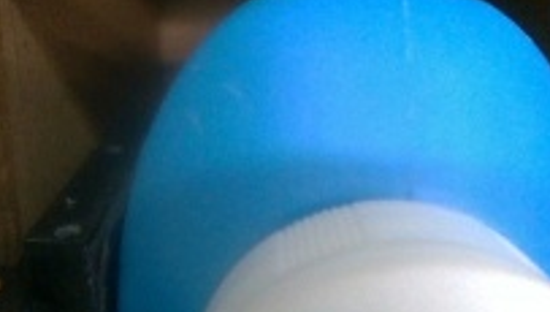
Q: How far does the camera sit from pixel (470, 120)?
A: 6.9 cm
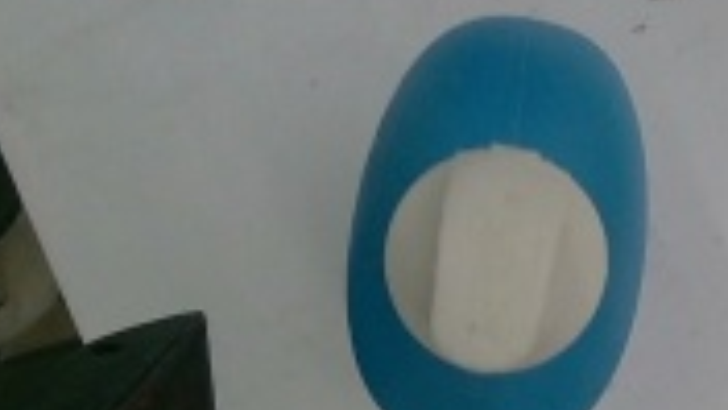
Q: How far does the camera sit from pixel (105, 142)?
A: 34.1 cm
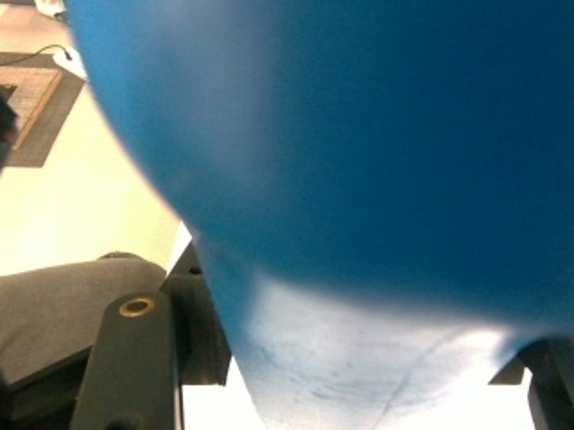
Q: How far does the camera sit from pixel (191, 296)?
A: 8.0 cm
